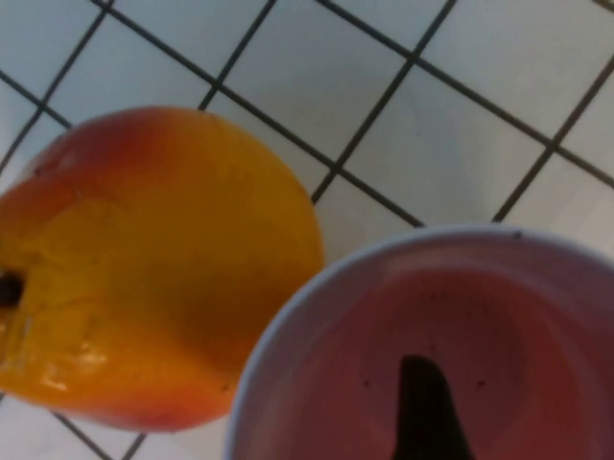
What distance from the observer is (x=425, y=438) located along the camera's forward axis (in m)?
0.082

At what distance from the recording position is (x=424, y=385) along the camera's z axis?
0.321 ft

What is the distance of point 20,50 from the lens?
257mm

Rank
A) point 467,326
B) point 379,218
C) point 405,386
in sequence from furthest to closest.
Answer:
point 379,218 > point 467,326 > point 405,386

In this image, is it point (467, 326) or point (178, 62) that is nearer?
point (467, 326)

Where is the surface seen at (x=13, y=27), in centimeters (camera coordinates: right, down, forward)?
(-12.6, -9.3, 25.8)

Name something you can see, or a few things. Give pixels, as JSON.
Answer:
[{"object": "cup", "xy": [538, 287]}, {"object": "yellow-red pear", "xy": [144, 267]}]

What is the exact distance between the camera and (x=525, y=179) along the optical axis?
0.211 m

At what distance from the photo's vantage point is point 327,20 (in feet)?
0.752

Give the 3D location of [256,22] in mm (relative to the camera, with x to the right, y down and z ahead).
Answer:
(-17, -87, 235)

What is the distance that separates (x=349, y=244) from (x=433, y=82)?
0.225 ft

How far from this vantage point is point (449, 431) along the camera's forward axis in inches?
3.34

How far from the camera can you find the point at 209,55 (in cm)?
23.9

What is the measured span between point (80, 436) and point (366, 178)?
0.159m

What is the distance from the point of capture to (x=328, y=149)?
22.8cm

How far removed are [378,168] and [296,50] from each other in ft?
0.191

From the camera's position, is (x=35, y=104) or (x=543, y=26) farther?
(x=35, y=104)

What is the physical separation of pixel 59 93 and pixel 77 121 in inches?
0.60
